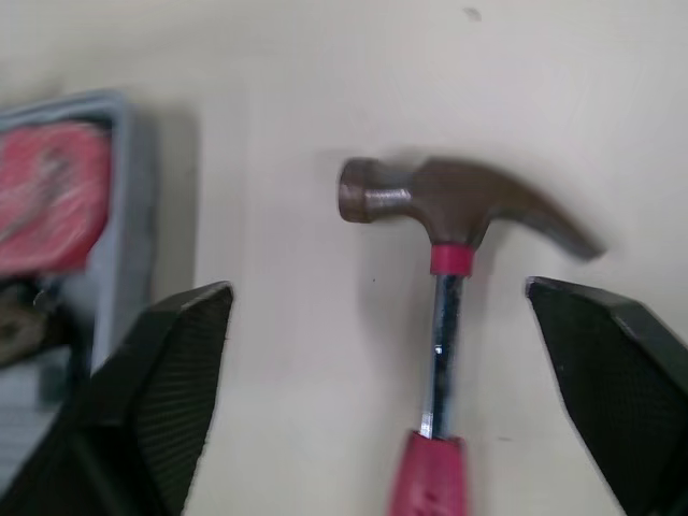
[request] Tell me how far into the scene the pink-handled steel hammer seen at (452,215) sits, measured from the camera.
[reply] I'd say 11.7 cm.
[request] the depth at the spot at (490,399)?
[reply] Somewhere near 11.3 cm.
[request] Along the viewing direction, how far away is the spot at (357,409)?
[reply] Approximately 12.6 cm.
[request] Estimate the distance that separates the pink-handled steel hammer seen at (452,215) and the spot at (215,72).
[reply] It's about 10.6 cm.
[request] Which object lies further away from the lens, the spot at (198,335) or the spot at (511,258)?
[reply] It's the spot at (511,258).
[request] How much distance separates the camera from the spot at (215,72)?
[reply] The depth is 15.8 cm.
